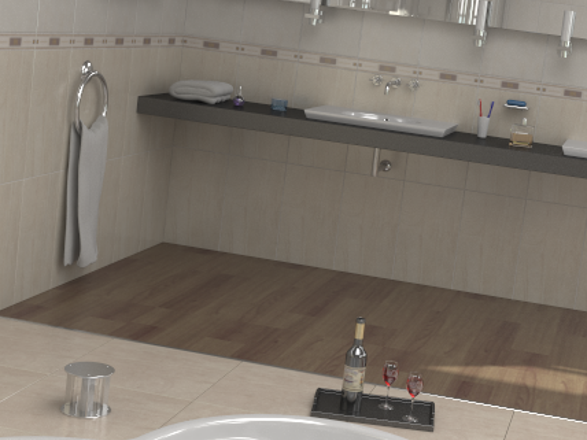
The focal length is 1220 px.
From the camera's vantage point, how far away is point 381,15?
587 centimetres

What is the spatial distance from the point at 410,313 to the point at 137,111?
159cm

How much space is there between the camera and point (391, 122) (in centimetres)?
553

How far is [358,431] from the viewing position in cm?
384

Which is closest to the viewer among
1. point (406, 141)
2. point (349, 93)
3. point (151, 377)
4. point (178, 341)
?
point (151, 377)

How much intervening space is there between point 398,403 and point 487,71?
2173 mm

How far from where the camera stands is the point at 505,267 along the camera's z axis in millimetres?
5878

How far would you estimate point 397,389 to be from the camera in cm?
433

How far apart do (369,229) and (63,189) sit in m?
1.60

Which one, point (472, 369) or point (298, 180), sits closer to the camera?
point (472, 369)

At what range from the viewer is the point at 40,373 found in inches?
163

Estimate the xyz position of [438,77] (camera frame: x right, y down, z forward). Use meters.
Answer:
(0.70, -0.69, 5.84)

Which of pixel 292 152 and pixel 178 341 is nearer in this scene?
pixel 178 341

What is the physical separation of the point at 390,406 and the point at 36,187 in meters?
1.75

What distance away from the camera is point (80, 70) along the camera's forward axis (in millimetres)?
5138

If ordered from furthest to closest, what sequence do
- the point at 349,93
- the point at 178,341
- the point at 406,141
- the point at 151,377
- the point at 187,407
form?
1. the point at 349,93
2. the point at 406,141
3. the point at 178,341
4. the point at 151,377
5. the point at 187,407

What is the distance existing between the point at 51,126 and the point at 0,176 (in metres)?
0.40

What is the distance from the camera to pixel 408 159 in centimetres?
594

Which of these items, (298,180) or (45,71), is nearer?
(45,71)

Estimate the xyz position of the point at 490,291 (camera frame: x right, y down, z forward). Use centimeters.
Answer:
(96, 35, 592)

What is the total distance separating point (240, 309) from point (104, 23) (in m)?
1.35

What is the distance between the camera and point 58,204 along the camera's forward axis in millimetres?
5156

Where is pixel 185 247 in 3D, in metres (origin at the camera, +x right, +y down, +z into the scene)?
(-0.54, 0.14, 6.30)
